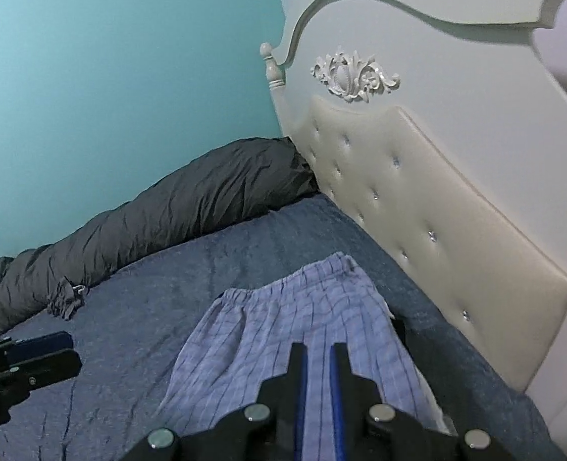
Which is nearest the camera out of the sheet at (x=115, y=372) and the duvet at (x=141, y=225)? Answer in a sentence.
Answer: Of the sheet at (x=115, y=372) and the duvet at (x=141, y=225), nearest the camera position is the sheet.
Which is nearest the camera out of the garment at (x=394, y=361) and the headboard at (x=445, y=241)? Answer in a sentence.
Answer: Of the garment at (x=394, y=361) and the headboard at (x=445, y=241), nearest the camera position is the garment.
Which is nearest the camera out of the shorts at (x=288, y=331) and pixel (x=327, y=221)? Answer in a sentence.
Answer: Of the shorts at (x=288, y=331) and pixel (x=327, y=221), nearest the camera position is the shorts at (x=288, y=331).
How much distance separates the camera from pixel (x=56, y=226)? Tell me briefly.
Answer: Along the camera's viewing axis, pixel (x=56, y=226) is 121.5 cm out.
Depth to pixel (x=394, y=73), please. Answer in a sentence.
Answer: In this image, the depth of pixel (x=394, y=73) is roughly 37.5 cm.
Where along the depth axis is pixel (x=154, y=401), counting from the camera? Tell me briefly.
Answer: Pixel (x=154, y=401) lies at roughly 50.2 cm from the camera.
